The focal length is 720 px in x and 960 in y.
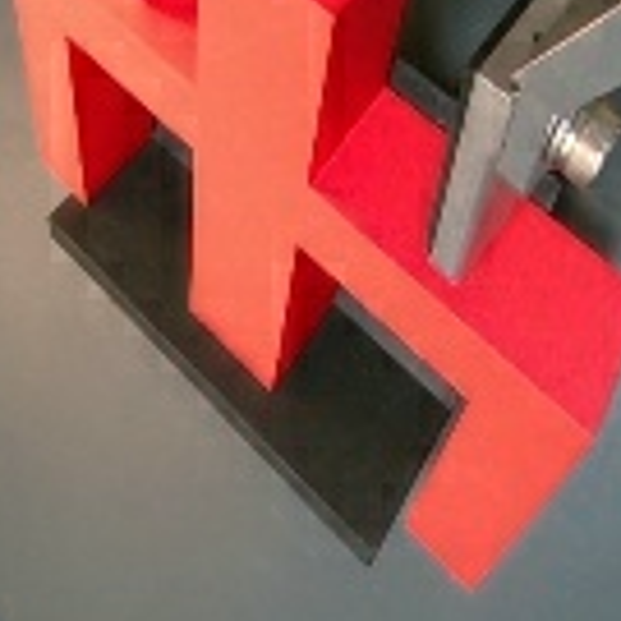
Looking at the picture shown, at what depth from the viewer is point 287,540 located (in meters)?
0.238

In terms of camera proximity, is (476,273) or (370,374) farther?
(370,374)

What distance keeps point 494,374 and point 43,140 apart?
0.144 meters

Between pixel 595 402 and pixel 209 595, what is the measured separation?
158 millimetres

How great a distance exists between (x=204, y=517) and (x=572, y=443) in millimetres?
145

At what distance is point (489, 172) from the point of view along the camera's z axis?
0.385 ft

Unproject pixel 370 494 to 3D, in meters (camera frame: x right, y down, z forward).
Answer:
(0.015, 0.036, 0.192)

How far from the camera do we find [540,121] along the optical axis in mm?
105

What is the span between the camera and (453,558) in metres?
0.183

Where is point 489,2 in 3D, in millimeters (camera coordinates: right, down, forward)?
(49, -64, 196)

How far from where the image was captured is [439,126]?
0.165 m

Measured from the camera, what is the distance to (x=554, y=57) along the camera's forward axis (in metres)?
0.098

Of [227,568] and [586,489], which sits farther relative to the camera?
[227,568]

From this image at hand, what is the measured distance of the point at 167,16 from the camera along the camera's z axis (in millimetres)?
159

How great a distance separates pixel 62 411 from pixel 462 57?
17.1 cm

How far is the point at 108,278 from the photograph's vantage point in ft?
0.677

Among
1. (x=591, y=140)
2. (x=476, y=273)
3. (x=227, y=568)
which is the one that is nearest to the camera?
(x=591, y=140)

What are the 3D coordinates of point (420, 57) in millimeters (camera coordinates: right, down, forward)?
(32, -55, 204)

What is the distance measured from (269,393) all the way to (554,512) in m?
0.083

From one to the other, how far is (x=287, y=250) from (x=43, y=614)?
0.603ft

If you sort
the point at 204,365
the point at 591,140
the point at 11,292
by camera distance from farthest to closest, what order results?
1. the point at 11,292
2. the point at 204,365
3. the point at 591,140

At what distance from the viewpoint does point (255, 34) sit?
0.428ft

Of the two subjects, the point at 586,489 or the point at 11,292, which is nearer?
the point at 586,489
